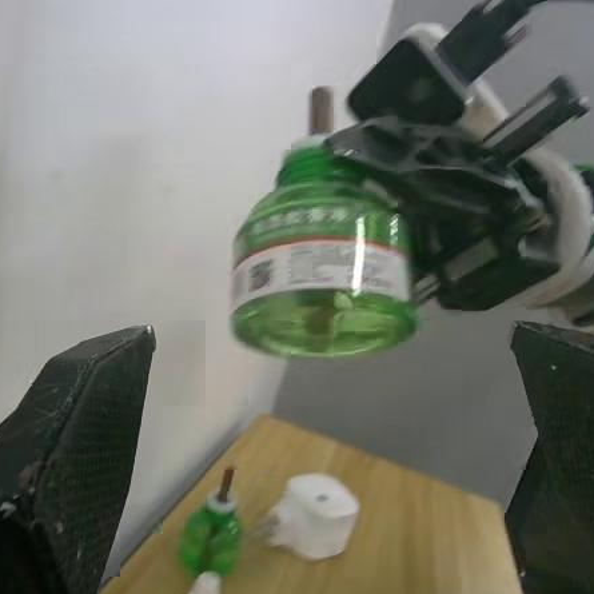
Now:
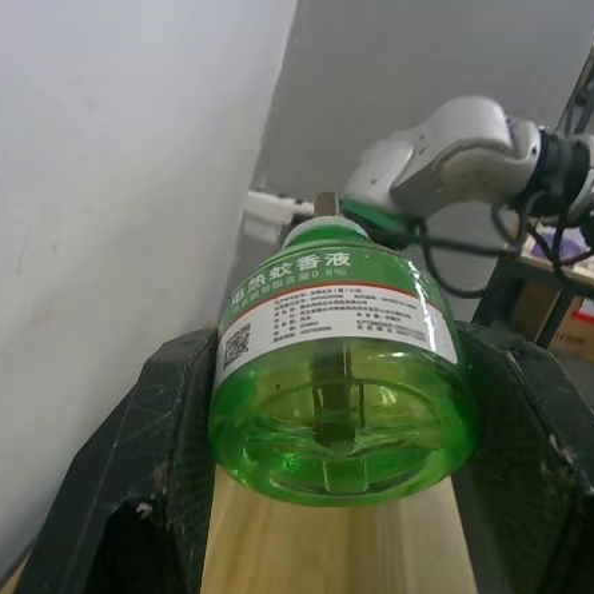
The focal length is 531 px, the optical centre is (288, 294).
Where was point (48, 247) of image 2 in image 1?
[128, 304]
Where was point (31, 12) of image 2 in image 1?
[136, 89]
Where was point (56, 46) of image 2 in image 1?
[154, 119]
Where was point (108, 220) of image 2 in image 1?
[185, 286]
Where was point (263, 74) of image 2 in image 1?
hidden
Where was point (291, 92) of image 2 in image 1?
hidden
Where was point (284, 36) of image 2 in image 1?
hidden
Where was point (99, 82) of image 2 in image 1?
[188, 155]
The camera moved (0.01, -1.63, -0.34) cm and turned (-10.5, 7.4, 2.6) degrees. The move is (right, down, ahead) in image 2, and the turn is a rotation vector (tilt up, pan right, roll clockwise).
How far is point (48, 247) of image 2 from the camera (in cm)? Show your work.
Same point in image 1: (128, 304)
Lens distortion: small
Without the rotation = (128, 304) rotated by (10.5, -7.4, -2.6) degrees = (45, 213)
Disparity in y = 213 - 247 = -34 px
Pixels from centre = 213 - 294 = -81 px
Depth = (focal length · move down - pixels from centre · move ahead) / disparity = (531 · (-1.63) - (-81) · (-0.34)) / (-34) = (-865.53 - 27.54) / (-34) = -893.07 / (-34) = 26.3 cm
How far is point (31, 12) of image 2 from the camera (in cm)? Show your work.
Same point in image 1: (136, 89)
Lens distortion: small
Without the rotation = (136, 89) rotated by (10.5, -7.4, -2.6) degrees = (26, -37)
Disparity in y = -37 - 12 = -49 px
Pixels from centre = -37 - 294 = -331 px
Depth = (focal length · move down - pixels from centre · move ahead) / disparity = (531 · (-1.63) - (-331) · (-0.34)) / (-49) = (-865.53 - 112.54) / (-49) = -978.07 / (-49) = 20.0 cm
